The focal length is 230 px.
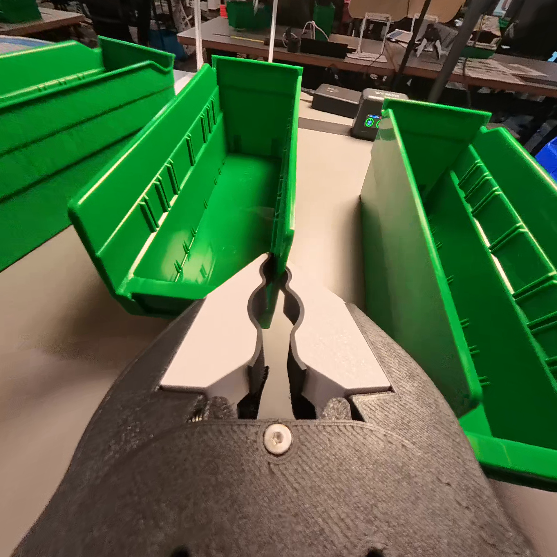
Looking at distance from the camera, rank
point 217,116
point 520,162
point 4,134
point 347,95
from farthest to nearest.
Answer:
point 347,95 → point 217,116 → point 520,162 → point 4,134

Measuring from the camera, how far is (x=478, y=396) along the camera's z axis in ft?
0.24

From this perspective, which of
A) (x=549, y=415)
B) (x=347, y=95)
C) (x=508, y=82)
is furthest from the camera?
(x=508, y=82)

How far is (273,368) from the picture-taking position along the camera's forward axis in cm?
17.1

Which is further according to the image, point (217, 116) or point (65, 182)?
point (217, 116)

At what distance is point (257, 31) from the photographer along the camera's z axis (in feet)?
4.98

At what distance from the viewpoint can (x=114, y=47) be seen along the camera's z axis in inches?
10.51

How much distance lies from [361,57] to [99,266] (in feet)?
5.95

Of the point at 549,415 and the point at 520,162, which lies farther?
the point at 520,162

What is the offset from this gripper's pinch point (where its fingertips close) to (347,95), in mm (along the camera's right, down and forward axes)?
(136, -342, 303)

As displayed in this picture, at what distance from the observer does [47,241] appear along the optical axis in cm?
22.1

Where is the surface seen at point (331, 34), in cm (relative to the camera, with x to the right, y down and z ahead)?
(33.8, -154.6, 148.4)

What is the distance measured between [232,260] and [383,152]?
172 mm

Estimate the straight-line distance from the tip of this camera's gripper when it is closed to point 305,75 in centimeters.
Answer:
171.7

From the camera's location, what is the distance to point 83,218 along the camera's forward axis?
107mm

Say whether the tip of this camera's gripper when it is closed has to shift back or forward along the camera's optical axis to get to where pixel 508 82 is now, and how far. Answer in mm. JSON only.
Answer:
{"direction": "forward", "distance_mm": 1048}

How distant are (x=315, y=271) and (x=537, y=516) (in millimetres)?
205

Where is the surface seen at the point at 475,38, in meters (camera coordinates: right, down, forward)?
(1.190, -1.455, 1.414)

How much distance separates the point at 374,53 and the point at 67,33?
244.5cm

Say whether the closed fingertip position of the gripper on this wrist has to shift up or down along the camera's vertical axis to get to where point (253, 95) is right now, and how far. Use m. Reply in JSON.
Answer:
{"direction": "up", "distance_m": 0.206}

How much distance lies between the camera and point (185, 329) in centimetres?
8.2

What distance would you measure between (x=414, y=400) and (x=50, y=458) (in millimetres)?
193

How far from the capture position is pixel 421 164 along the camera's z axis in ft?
0.89

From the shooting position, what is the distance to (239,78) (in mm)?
270

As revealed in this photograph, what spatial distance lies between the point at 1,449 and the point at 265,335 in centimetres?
16.4

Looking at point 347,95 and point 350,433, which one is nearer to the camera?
point 350,433

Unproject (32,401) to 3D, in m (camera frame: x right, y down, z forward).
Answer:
(-0.155, 0.078, 0.147)
